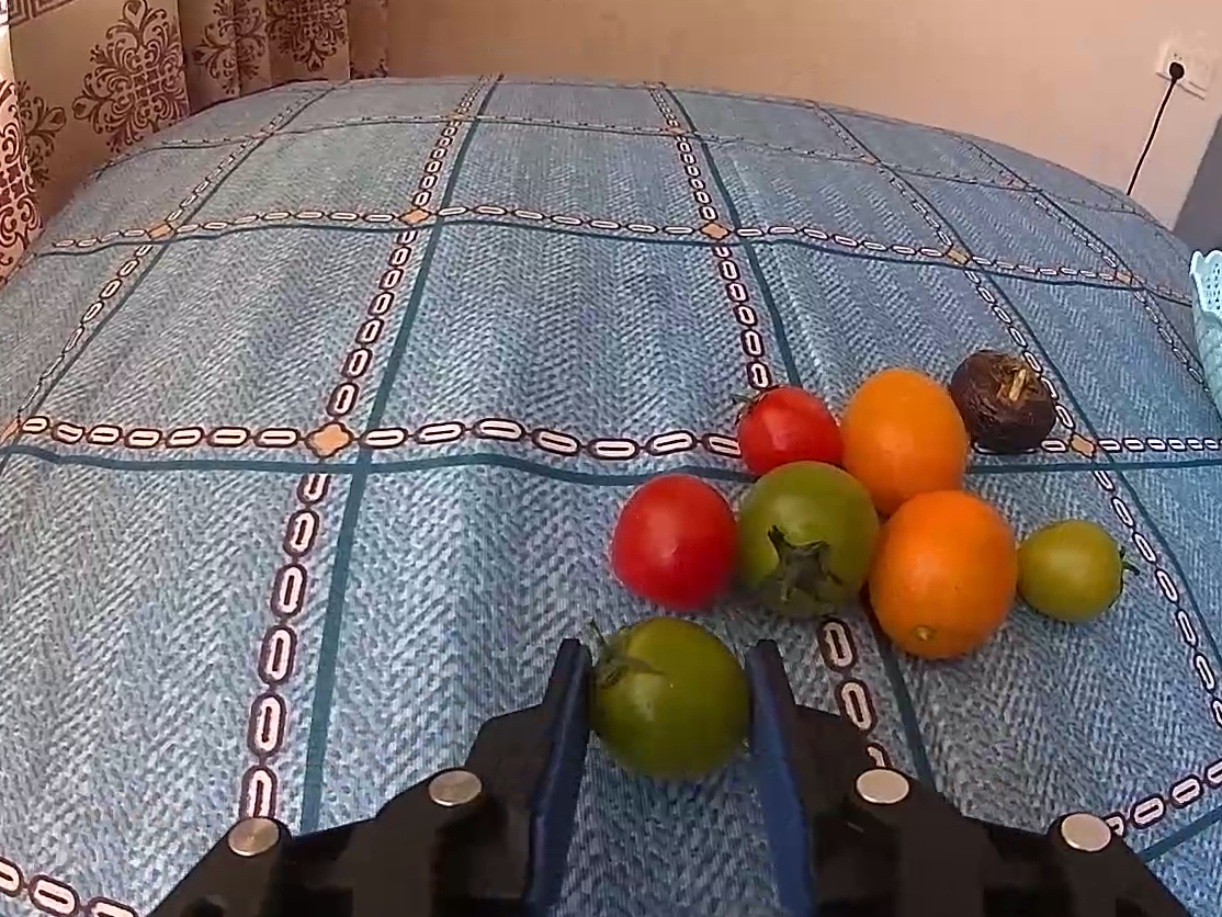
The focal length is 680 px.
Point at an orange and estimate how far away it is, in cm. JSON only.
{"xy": [941, 588], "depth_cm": 13.6}
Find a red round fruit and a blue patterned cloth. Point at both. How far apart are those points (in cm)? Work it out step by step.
Red round fruit: at (672, 548), depth: about 13.8 cm
Blue patterned cloth: at (264, 484), depth: about 15.3 cm
Offset across the image: about 10.5 cm
Depth offset = 15.3 - 13.8 = 1.5 cm
Distance = sqrt(offset across the image^2 + depth offset^2) = sqrt(10.5^2 + 1.5^2) = 10.6 cm
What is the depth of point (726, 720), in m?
0.11
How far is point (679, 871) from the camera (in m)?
0.12
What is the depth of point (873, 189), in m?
0.34
